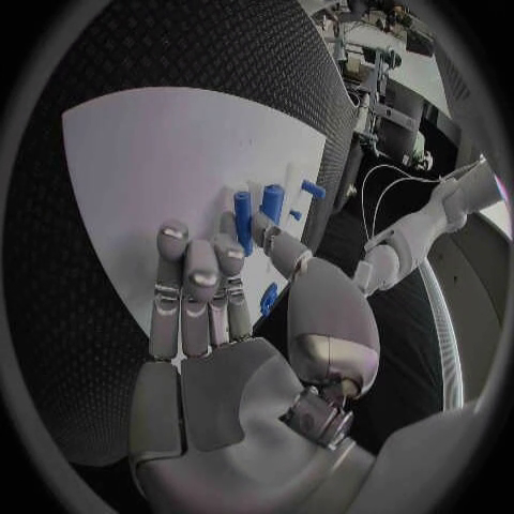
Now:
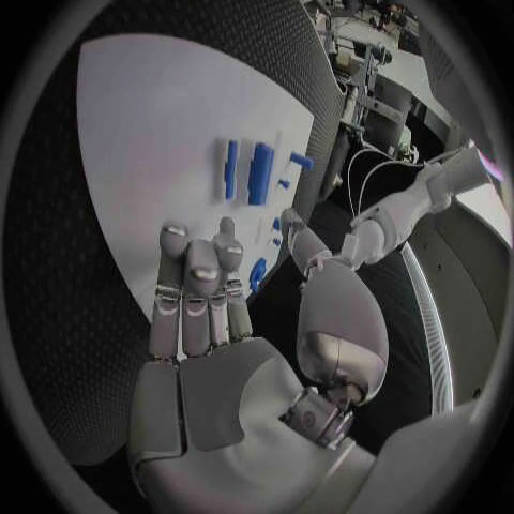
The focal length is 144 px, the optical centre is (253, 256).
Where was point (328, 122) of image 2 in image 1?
[341, 138]
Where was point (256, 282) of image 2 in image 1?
[267, 306]
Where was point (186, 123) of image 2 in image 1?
[189, 180]
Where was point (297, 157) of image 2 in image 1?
[308, 186]
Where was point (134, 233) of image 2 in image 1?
[146, 288]
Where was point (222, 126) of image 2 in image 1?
[227, 174]
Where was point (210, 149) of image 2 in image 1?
[216, 199]
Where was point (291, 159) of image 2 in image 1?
[302, 187]
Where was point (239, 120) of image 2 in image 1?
[245, 163]
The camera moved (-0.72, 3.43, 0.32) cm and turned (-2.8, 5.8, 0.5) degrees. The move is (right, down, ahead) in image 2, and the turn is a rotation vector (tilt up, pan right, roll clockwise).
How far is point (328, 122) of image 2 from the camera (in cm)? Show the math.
In image 1: (341, 138)
Lens distortion: too large to triangulate
Estimated depth ≈ 36.4 cm
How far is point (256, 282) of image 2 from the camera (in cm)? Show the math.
In image 1: (267, 306)
Lens distortion: too large to triangulate
Estimated depth ≈ 37.0 cm
